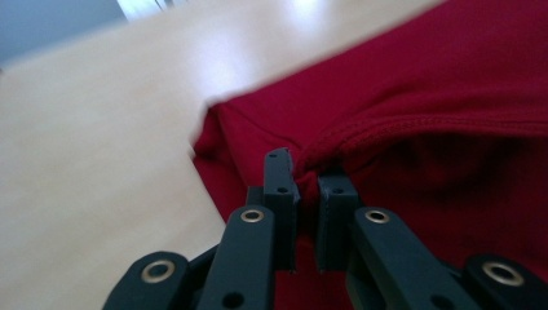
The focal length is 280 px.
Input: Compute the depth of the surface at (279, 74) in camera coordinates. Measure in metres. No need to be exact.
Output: 0.28 metres.
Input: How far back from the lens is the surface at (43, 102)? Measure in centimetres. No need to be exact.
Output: 31 centimetres.
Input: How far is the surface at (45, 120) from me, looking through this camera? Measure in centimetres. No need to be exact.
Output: 29 centimetres.
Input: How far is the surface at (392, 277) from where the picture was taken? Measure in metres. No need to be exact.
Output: 0.05 metres.
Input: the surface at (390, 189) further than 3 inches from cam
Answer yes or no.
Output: Yes.
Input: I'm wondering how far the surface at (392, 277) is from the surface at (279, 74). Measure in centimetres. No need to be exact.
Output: 25 centimetres.
